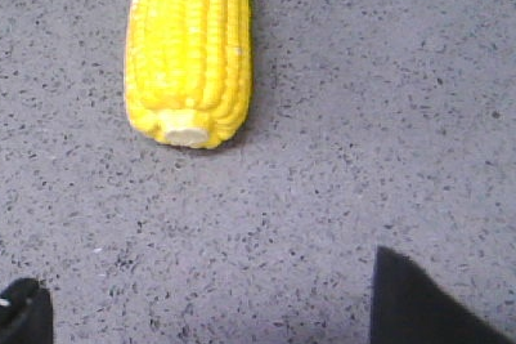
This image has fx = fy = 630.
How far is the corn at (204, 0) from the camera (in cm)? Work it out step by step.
Physical size ~ 4.8 cm
Endpoints: (131, 0), (247, 0)
Size in pixels = 247 - 131 = 116 px
Distance = focal length * physical size / size in pixels = 630 * 4.8 / 116 = 26.1 cm
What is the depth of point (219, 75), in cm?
24.1
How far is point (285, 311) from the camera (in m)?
0.24
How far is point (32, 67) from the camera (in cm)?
29.3
